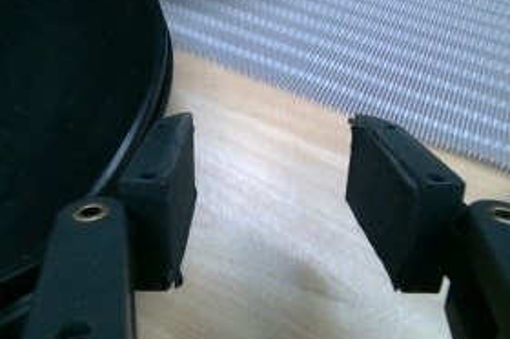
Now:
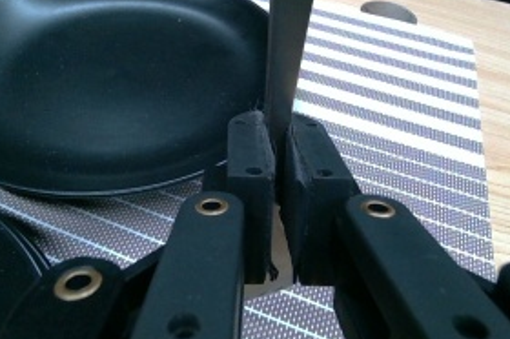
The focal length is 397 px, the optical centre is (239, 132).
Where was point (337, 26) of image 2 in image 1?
out of view
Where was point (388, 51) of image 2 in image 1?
out of view
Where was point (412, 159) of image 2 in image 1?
out of view
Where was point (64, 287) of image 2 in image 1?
on the gripper
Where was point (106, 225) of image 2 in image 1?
out of view
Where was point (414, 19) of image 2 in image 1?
out of view
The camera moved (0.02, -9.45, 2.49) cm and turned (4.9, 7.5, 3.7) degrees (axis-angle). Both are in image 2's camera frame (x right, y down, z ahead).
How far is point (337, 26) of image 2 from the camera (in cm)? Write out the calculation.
In image 1: out of view, so can't triangulate
Depth by eye ≈ 32.6 cm
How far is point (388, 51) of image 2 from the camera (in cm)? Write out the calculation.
In image 1: out of view, so can't triangulate
Depth by eye ≈ 30.7 cm
